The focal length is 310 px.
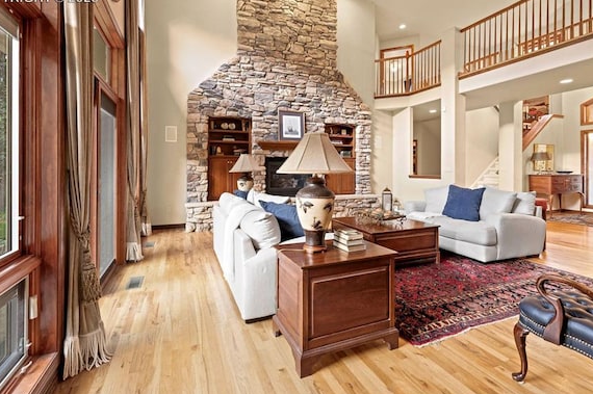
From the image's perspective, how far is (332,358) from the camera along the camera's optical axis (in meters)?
1.95

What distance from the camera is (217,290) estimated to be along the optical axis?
119 inches

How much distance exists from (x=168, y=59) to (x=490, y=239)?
20.7ft

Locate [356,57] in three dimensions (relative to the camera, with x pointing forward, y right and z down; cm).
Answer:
(777, 152, -354)

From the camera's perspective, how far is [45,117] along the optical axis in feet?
5.46

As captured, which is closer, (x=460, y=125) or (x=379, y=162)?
(x=460, y=125)

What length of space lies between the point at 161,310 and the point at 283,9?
267 inches

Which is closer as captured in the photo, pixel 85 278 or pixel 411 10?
pixel 85 278

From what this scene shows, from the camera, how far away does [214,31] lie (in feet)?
21.2

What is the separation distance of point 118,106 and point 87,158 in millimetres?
2208

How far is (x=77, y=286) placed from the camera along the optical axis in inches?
71.7

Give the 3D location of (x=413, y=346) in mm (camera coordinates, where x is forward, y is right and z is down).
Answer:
(2043, 765, 972)

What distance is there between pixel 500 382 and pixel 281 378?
119cm

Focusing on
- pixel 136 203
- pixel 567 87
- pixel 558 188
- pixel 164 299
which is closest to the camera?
pixel 164 299

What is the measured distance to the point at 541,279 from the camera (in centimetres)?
160

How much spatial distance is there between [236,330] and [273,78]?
19.0 feet

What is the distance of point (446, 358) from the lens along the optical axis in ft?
6.30

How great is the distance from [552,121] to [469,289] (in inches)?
331

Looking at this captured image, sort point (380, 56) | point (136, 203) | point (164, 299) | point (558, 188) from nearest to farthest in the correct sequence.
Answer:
point (164, 299) < point (136, 203) < point (558, 188) < point (380, 56)

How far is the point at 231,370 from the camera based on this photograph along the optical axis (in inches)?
72.2

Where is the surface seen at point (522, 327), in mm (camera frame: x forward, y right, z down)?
(1680, 1226, 707)

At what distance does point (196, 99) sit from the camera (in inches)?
248

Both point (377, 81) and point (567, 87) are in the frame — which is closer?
point (567, 87)
